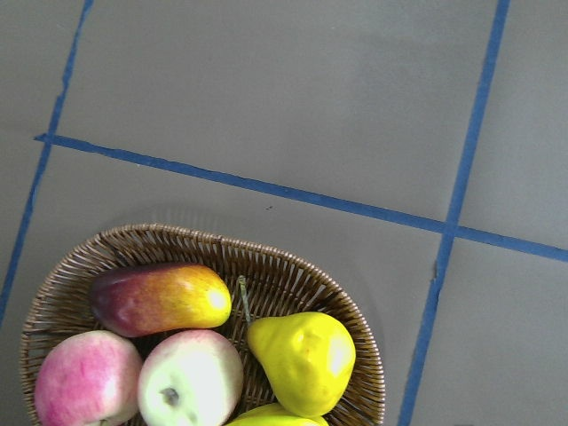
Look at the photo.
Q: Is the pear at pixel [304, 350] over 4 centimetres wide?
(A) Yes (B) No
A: A
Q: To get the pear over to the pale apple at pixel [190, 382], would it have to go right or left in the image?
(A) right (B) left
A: B
